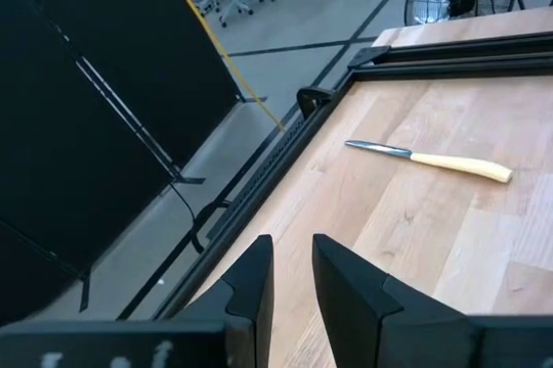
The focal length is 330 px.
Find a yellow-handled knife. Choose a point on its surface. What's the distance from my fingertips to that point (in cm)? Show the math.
Where the fingertips would meet: pixel (289, 245), depth ~ 11.0 cm
Yellow-handled knife: pixel (482, 168), depth ~ 36.0 cm
Forward = object depth - fingertip depth = 36.0 - 11.0 = 25.0 cm
Right of the fingertips ~ 23.5 cm
Down from the fingertips ~ -4.0 cm
Straight-line distance = sqrt(forward**2 + right**2 + down**2) = sqrt(25.0**2 + 23.5**2 + (-4.0)**2) = 34.5 cm
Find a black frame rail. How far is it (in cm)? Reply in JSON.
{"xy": [514, 55], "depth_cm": 45.3}
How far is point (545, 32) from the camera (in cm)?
44.7
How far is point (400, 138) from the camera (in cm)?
46.4
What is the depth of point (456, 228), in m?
0.342
